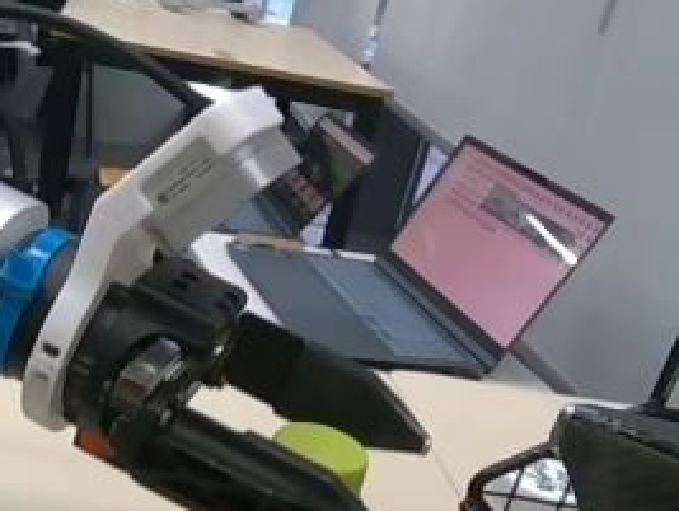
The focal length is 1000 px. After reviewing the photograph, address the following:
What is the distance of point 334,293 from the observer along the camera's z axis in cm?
125.6

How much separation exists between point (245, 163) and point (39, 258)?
71 millimetres

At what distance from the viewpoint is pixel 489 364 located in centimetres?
113.4

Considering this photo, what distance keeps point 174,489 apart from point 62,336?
0.053m

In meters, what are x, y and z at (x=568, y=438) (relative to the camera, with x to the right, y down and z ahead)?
(0.024, 0.019, 0.109)

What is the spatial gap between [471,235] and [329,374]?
94.7cm

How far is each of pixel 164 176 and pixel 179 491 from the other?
0.284 ft

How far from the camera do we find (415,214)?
4.492ft

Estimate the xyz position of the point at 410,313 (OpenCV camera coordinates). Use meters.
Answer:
(0.083, 0.073, 1.250)

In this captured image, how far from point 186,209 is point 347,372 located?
0.309 ft

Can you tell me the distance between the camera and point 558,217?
1171mm

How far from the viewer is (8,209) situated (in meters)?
0.289

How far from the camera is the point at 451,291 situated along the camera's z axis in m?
1.242

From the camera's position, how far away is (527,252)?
1.176 m

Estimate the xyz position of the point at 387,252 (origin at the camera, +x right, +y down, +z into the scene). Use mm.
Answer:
(60, -2, 1370)

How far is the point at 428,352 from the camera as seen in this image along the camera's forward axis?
1.148 meters

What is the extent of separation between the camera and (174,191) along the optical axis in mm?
265
